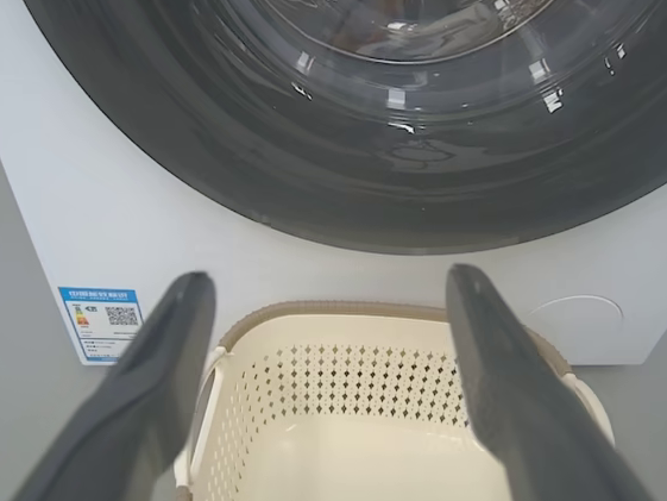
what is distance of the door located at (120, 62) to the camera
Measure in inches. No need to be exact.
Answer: 13
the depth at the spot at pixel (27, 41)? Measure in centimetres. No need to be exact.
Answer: 34
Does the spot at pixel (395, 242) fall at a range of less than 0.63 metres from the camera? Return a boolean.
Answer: True
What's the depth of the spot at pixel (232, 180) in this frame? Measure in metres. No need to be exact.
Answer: 0.38
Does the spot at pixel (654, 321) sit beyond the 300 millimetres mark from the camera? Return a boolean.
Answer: True
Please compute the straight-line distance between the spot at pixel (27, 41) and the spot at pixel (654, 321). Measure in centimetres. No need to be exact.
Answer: 57
